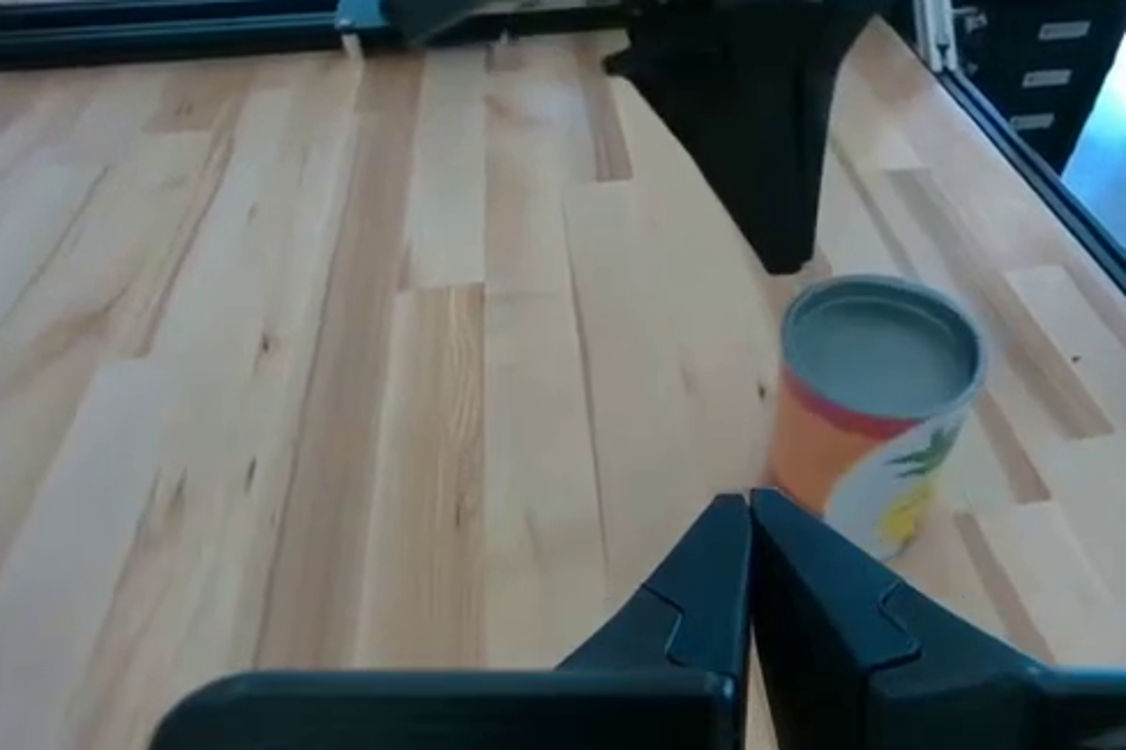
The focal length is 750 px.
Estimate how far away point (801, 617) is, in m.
0.07
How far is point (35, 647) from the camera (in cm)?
25.3
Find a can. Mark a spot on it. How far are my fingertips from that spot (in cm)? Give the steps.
Where the fingertips would meet: at (743, 523), depth ≈ 11.0 cm
Can: at (880, 407), depth ≈ 21.9 cm
Ahead = object depth - fingertip depth = 21.9 - 11.0 = 10.9 cm
Right of the fingertips ≈ 5.0 cm
Down from the fingertips ≈ -1.5 cm
Distance = sqrt(ahead^2 + right^2 + down^2) = sqrt(10.9^2 + 5.0^2 + (-1.5)^2) = 12.1 cm
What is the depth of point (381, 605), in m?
0.27
